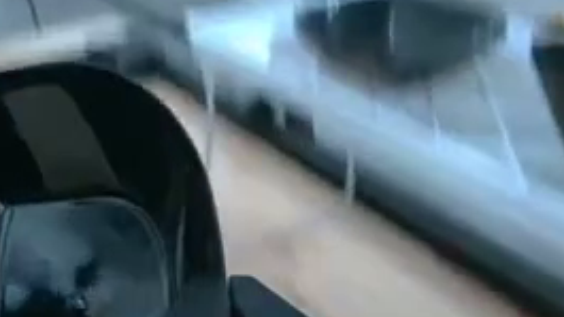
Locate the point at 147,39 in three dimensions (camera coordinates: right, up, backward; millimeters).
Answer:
(-143, 126, -726)

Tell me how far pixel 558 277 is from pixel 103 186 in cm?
34.4

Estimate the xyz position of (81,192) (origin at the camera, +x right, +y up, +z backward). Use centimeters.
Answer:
(-4.2, -0.7, -14.1)

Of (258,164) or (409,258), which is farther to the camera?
(258,164)

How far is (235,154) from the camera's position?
0.557 m

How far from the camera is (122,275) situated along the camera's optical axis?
136 mm

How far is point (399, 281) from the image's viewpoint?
0.433 meters

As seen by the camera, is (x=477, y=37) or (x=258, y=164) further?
(x=258, y=164)

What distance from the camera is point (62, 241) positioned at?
0.140 metres

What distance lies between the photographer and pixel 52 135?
13.8cm

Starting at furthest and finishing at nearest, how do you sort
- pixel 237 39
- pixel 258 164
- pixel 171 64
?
1. pixel 171 64
2. pixel 258 164
3. pixel 237 39

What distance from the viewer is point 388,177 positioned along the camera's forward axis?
504 mm

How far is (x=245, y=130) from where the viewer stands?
0.593 metres

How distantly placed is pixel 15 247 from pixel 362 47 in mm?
219

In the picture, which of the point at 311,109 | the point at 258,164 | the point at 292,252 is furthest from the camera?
the point at 258,164

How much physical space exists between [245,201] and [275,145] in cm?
7.9

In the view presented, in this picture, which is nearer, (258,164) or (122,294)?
(122,294)

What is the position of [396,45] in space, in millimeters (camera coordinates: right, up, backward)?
(50, 51, -330)

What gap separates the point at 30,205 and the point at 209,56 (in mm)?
205

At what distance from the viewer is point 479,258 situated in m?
0.438

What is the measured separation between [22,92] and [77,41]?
0.632 metres

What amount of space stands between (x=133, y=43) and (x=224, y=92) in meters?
0.157

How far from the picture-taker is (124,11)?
342.3cm
